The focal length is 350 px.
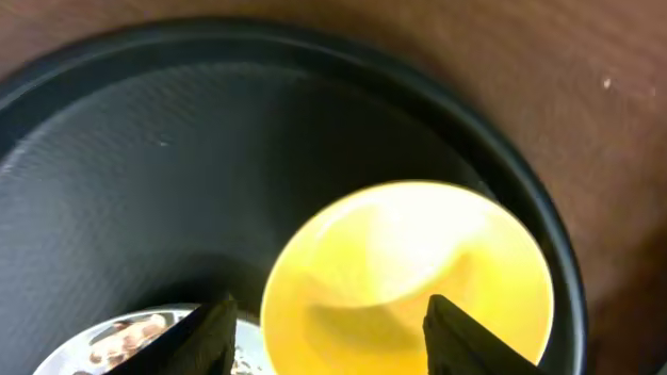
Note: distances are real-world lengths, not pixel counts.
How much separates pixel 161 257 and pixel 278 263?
0.084 meters

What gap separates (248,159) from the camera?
177 millimetres

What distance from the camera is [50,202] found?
0.178 metres

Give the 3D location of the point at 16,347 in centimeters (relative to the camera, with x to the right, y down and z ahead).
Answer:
(-18.0, 9.1, 19.3)

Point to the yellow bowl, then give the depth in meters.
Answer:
(417, 272), 0.184 meters

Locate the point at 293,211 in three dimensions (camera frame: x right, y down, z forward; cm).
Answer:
(-2.1, 1.3, 18.4)

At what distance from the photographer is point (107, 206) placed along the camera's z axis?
179mm

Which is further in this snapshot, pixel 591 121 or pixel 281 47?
pixel 591 121

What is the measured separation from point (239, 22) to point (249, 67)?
2.1cm

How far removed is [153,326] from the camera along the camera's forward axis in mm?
185

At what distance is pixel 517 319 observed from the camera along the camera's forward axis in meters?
0.160

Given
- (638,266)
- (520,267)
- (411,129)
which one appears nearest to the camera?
(520,267)

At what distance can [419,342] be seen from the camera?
0.188 m

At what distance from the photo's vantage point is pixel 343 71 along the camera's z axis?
163 mm

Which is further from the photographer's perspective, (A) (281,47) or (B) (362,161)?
(B) (362,161)

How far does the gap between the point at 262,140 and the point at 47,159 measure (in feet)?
0.362

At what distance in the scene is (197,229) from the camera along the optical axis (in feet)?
0.604

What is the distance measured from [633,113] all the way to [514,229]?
110 mm
